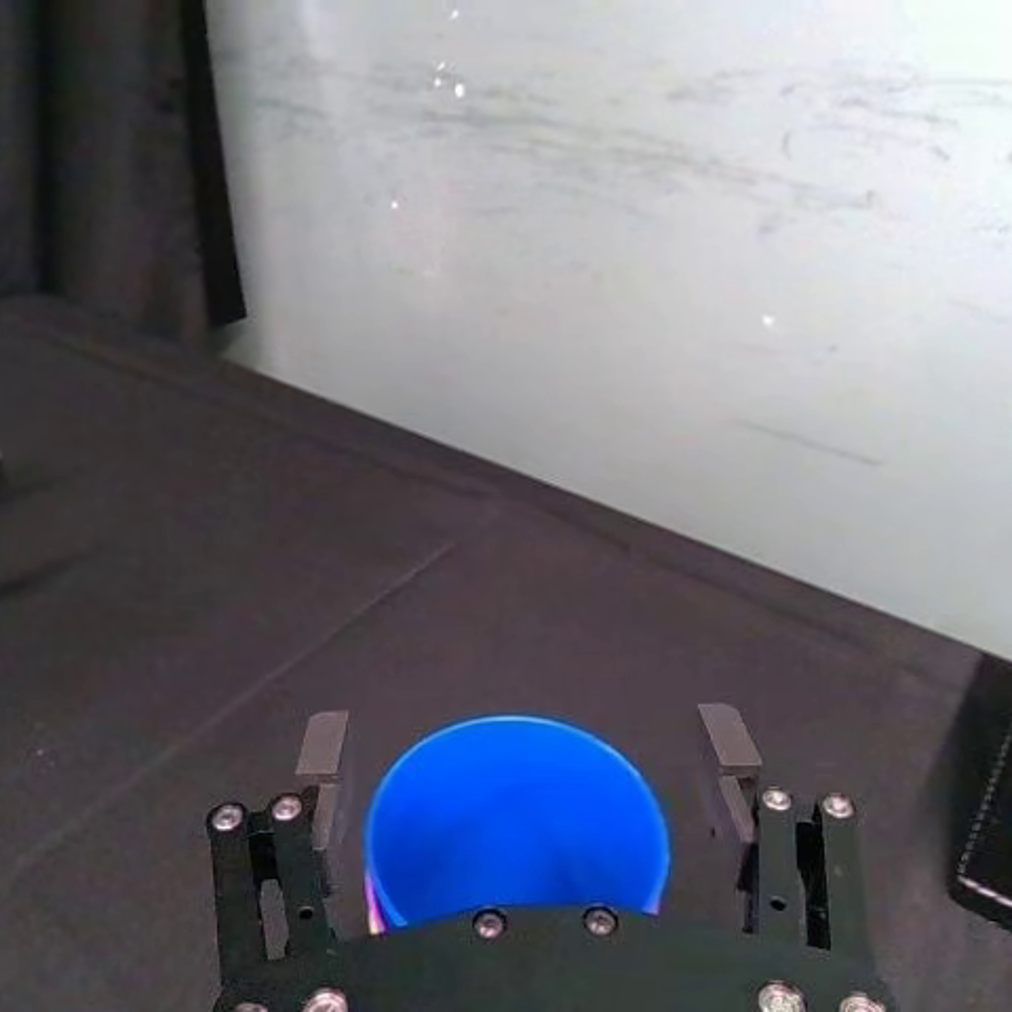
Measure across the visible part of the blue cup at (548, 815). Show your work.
True span ≈ 6.3 cm
Opposite edges: (365, 828), (658, 808)
Span in pixels = sqrt((658 - 365)^2 + (828 - 808)^2) = 294 px
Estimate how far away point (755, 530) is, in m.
0.727
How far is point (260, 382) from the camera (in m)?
0.624
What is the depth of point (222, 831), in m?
0.154
